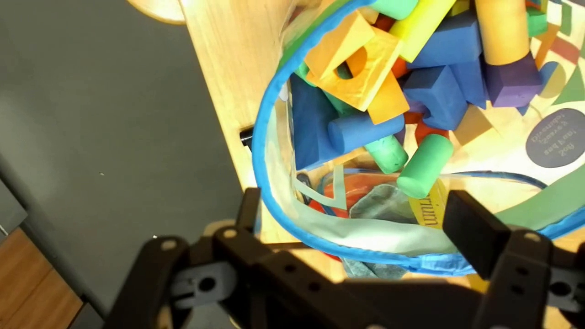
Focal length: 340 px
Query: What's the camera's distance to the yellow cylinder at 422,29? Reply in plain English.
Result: Looks like 33.1cm.
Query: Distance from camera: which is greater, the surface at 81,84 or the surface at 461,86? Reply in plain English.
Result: It would be the surface at 81,84.
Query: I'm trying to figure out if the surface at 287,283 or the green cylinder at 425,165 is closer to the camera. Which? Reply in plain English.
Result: The surface at 287,283, it seems.
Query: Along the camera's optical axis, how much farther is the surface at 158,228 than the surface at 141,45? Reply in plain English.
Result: Around 73.8cm, I think.
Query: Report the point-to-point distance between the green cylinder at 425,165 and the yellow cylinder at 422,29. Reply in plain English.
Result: My estimate is 15.0cm.
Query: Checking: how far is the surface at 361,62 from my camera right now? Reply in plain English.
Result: The surface at 361,62 sits about 34.2cm away.
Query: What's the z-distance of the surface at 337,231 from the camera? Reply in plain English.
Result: Its depth is about 34.5cm.
